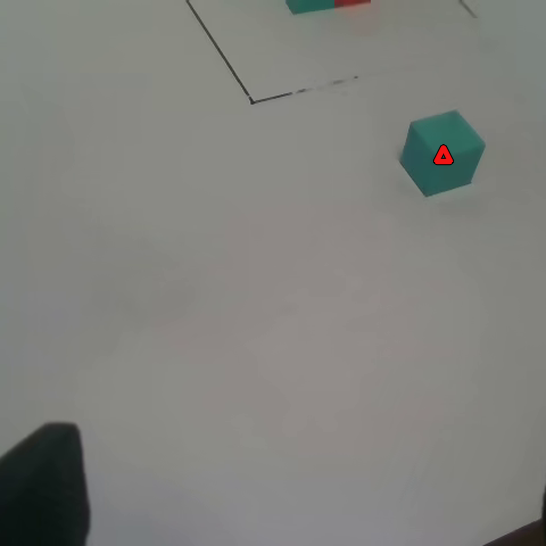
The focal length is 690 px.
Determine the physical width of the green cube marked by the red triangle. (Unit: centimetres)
~6.0 cm.

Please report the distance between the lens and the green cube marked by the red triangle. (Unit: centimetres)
~48.1 cm.

